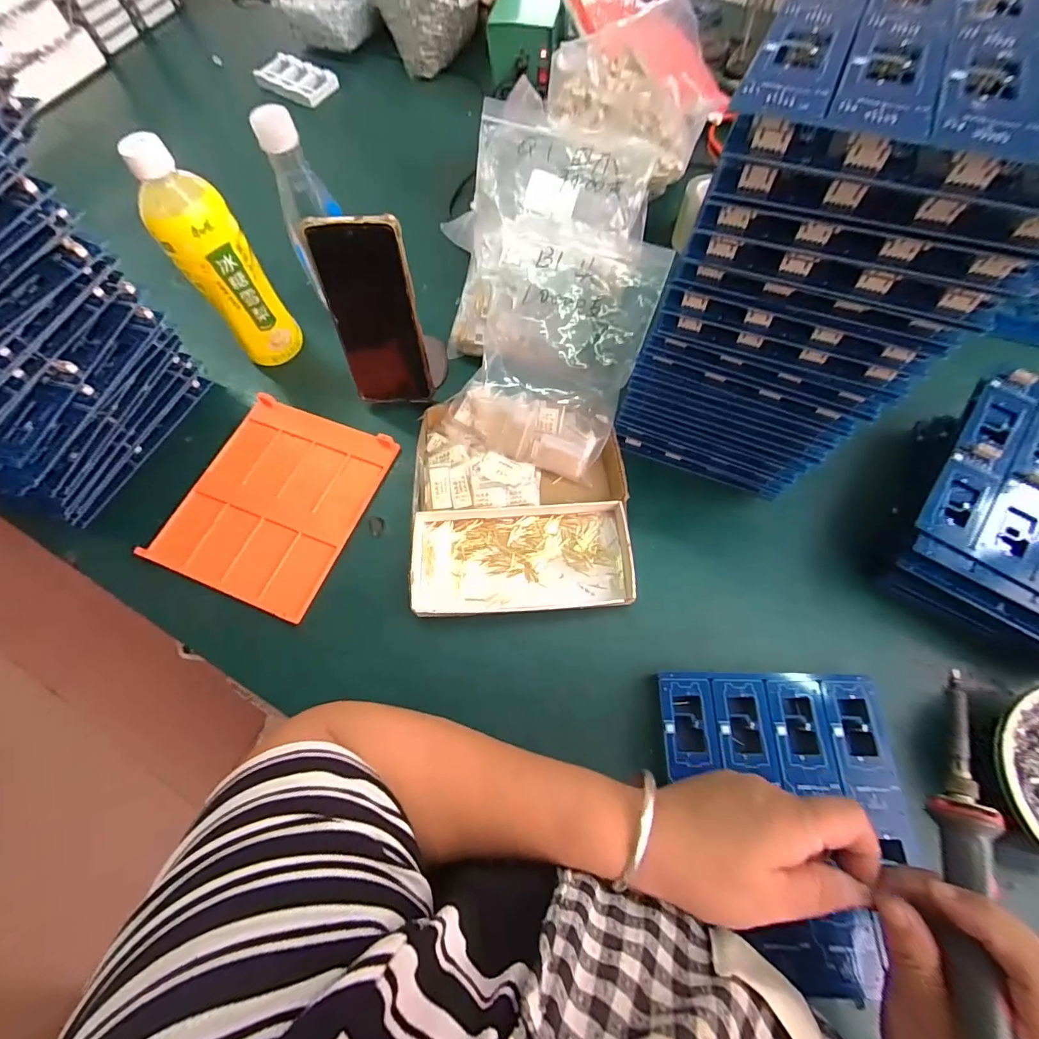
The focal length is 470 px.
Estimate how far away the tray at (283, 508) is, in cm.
46.4
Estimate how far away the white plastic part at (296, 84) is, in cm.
74.3
